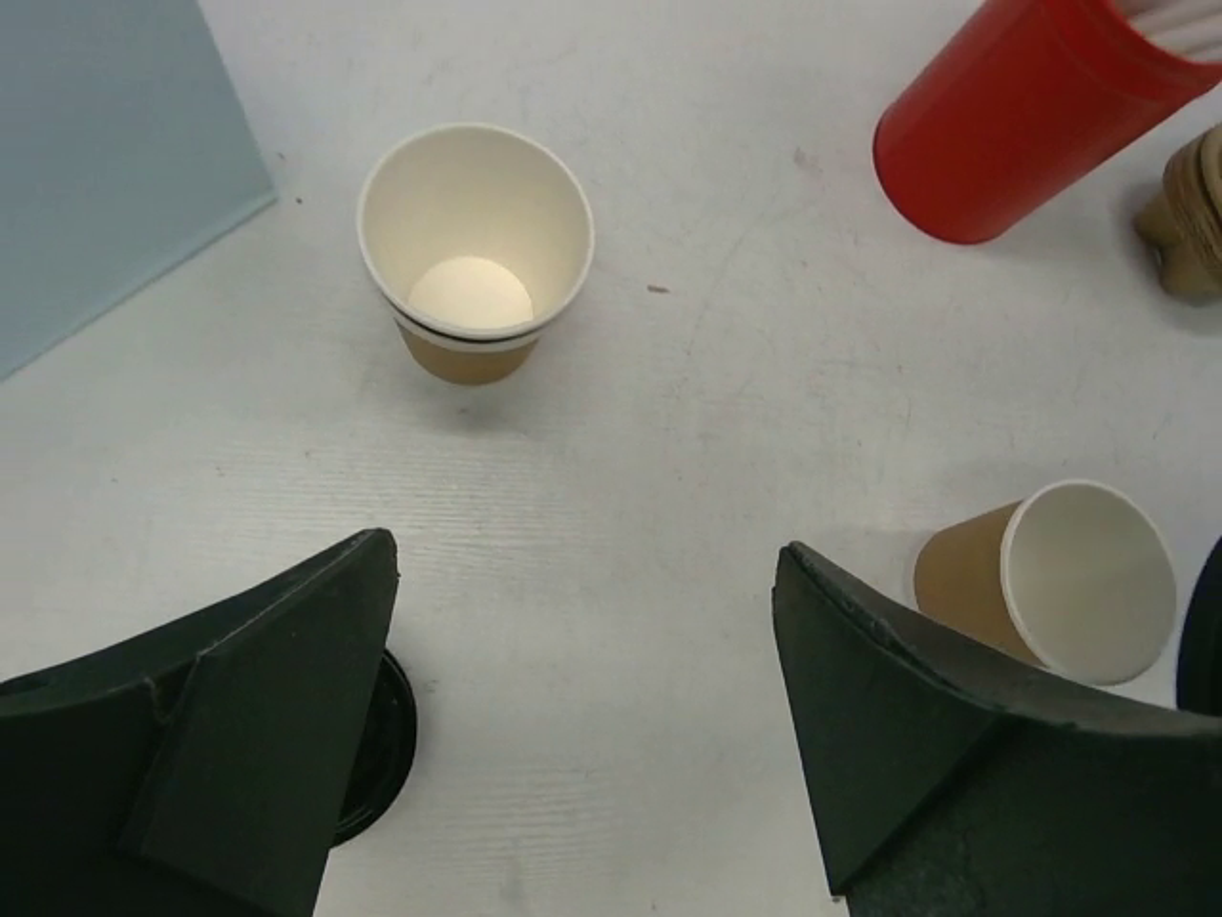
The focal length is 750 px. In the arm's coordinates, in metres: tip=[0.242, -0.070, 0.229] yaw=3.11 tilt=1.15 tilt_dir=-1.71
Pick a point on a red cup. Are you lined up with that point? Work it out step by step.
Red cup: at (1041, 86)
Going straight down, the gripper lands at: (498, 613)
Gap right in the image ≈ 0.228 m
Gap up in the image ≈ 0.236 m
Image right, in the arm's axes = (cos(yaw), sin(yaw)) = (cos(3.11), sin(3.11)) = (-1.000, 0.032)
Image up, in the arm's axes = (-sin(yaw), cos(yaw)) = (-0.032, -1.000)
Move = gap right · image right + gap up · image up = 0.228 · (-1.000, 0.032) + 0.236 · (-0.032, -1.000) = (-0.236, -0.229) m
Target = tip + move = (0.242, -0.070) + (-0.236, -0.229) = (0.006, -0.299) m
Distance to move = √((-0.236)² + (-0.229)²) = 0.329 m
Lined up (within 0.02 m)? 0.329 ≥ 0.02, so no
